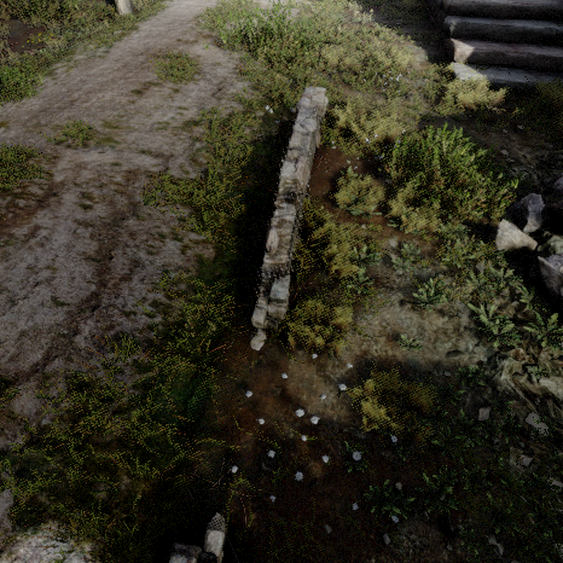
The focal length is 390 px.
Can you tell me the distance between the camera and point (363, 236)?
161 inches

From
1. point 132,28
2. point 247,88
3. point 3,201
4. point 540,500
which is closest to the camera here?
point 540,500

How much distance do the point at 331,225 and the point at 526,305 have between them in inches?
78.6

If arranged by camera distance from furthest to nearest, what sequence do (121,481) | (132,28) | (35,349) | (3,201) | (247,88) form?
(132,28)
(247,88)
(3,201)
(35,349)
(121,481)

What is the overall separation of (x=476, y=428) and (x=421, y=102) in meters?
5.04

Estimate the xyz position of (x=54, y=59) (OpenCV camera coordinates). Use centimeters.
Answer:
(-432, -422, 694)

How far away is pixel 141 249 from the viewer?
12.4 ft

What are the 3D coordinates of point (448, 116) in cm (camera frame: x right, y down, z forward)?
(261, -260, 617)

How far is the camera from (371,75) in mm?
6905

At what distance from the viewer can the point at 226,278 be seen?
390 cm

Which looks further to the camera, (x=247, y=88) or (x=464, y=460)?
(x=247, y=88)

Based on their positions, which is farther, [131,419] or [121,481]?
[131,419]

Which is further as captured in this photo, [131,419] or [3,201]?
[3,201]

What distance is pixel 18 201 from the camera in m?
4.21

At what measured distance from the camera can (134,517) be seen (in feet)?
8.17

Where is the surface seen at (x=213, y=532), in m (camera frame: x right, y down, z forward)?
(-0.40, 1.46, 2.28)

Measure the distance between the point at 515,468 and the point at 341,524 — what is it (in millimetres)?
1347

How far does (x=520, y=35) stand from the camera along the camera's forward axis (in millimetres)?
7435

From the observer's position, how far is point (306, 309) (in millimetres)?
3584

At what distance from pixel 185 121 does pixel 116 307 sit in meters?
3.25

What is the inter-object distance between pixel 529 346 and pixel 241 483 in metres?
2.74

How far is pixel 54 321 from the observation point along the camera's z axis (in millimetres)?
3214

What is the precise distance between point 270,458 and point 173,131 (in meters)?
4.35
